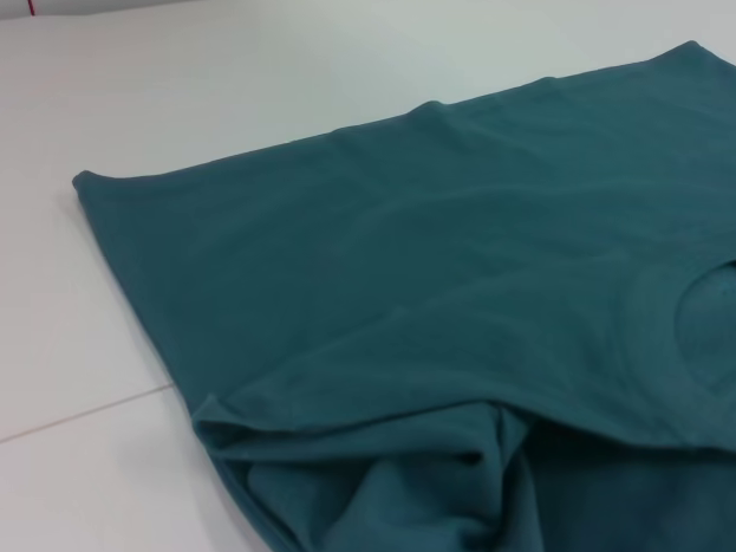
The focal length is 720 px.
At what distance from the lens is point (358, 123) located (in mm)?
541

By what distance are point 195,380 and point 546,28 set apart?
55.5 centimetres

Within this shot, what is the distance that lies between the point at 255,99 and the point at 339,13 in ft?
0.76

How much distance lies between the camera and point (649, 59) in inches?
25.14

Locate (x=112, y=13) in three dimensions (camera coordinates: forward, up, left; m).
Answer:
(0.758, 0.274, 0.266)

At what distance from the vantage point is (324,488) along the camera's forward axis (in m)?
0.27

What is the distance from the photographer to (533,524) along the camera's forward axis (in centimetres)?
25.7

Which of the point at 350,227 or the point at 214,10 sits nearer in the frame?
the point at 350,227

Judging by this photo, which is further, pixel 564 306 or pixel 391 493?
pixel 564 306

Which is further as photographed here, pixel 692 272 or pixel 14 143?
pixel 14 143

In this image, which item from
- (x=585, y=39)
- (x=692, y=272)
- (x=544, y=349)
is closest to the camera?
(x=544, y=349)

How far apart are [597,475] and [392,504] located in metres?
0.08

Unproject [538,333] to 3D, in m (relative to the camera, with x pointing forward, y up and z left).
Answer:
(0.342, -0.027, -0.081)

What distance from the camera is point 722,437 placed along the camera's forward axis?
29.0cm

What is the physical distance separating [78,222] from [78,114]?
0.16 meters

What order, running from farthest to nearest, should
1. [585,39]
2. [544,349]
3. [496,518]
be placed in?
[585,39], [544,349], [496,518]

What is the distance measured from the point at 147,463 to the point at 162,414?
26 millimetres

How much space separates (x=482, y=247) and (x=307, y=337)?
0.12 meters

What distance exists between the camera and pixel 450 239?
409 mm

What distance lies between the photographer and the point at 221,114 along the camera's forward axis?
1.816ft

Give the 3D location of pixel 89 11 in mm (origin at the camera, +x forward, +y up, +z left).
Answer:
(773, 282, 296)

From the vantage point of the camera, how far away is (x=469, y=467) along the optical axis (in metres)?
0.27

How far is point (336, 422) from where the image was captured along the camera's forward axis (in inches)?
11.64
